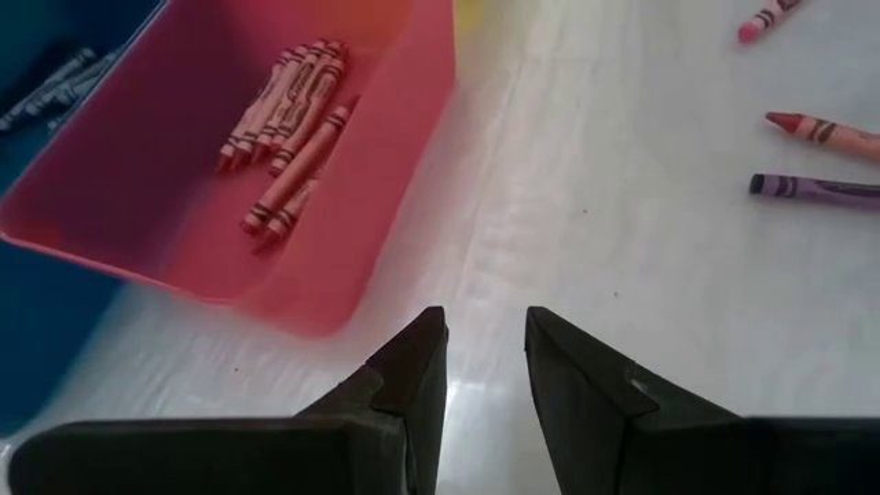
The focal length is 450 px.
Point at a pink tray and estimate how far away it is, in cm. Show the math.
Pixel: (120, 204)
Edge pixels: (104, 82), (410, 176)
Apparent size = √((410 − 104)² + (176 − 82)²) = 320 px
Actual size ≈ 13.4 cm
Depth = focal length × actual size / apparent size = 450 × 13.4 / 320 = 18.8 cm
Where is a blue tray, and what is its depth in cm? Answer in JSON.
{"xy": [57, 294], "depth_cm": 18.7}
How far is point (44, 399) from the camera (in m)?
0.20
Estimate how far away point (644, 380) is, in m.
0.07
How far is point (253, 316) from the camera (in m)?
0.14
